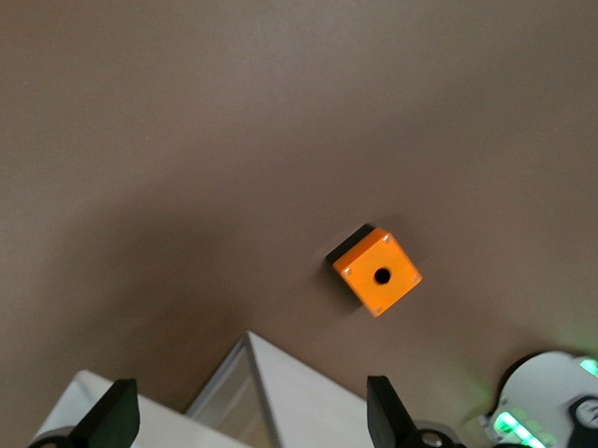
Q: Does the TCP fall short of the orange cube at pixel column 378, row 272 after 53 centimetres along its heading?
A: No
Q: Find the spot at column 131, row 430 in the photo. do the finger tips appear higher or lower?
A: Higher
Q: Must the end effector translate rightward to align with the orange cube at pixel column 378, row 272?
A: Yes
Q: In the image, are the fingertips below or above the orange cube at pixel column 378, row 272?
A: Below
